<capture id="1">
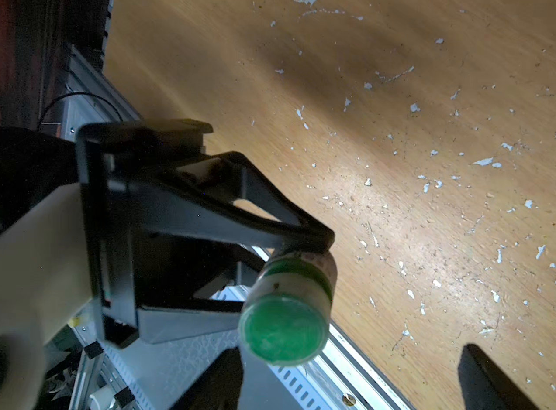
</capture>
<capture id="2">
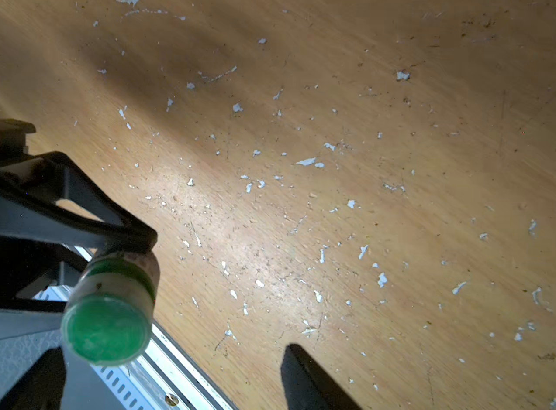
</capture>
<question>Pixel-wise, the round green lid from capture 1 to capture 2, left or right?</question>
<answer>left</answer>
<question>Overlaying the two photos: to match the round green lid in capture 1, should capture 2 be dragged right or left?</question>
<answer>right</answer>
